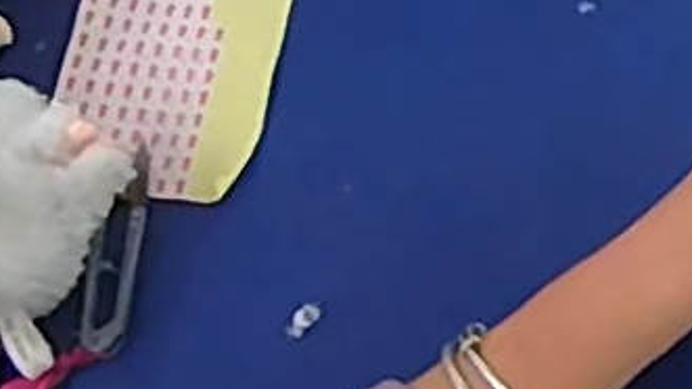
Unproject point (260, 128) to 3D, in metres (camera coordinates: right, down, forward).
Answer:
(-0.039, -0.030, 0.562)

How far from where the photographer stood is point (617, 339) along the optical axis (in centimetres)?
42.3

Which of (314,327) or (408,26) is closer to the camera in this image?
(314,327)

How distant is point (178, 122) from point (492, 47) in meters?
0.152

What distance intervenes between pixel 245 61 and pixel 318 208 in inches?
3.53

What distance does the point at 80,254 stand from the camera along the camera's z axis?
522 mm

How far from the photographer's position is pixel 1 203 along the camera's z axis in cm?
49.5

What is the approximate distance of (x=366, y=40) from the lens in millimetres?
576

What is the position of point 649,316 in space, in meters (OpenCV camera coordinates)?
(0.111, 0.045, 0.422)

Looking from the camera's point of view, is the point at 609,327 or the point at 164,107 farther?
the point at 164,107

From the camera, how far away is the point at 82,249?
0.522 meters

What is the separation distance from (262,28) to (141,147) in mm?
84

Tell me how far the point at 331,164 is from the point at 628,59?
150 millimetres

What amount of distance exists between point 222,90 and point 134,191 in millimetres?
66

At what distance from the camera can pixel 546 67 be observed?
559mm

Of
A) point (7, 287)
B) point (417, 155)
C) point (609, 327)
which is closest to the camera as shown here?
point (609, 327)

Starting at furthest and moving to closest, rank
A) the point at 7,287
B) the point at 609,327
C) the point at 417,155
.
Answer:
the point at 417,155, the point at 7,287, the point at 609,327

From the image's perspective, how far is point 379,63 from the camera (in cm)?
56.7

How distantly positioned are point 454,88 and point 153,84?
0.468 feet

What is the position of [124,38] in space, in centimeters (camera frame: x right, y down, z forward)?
(-10.6, -7.5, 59.6)

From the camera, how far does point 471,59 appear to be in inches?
22.18

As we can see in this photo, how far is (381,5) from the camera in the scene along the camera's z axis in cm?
58.5
